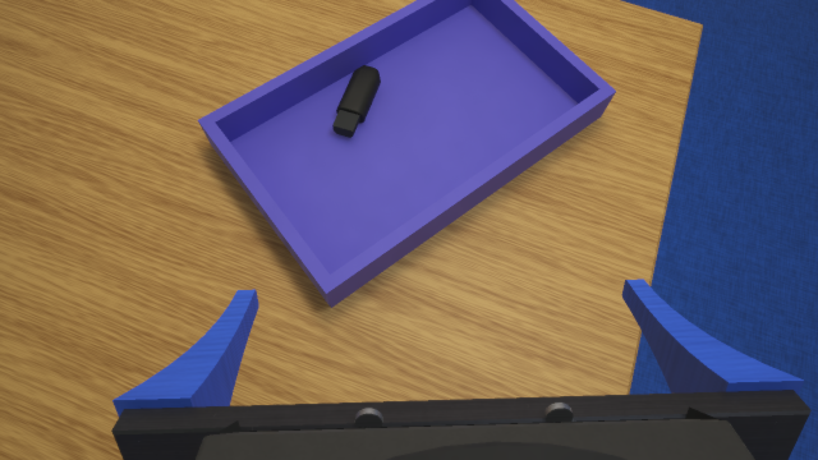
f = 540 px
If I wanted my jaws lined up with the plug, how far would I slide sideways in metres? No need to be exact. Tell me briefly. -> Around 0.04 metres to the left.
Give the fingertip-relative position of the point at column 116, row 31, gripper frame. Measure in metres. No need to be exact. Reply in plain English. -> Approximately 0.21 metres to the left, 0.03 metres up and 0.28 metres forward.
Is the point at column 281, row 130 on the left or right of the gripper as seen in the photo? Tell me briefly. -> Easy: left.
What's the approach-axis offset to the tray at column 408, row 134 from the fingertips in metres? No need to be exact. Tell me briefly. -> The tray: 0.21 metres.
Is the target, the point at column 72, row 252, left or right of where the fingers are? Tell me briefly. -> It's left for the point at column 72, row 252.
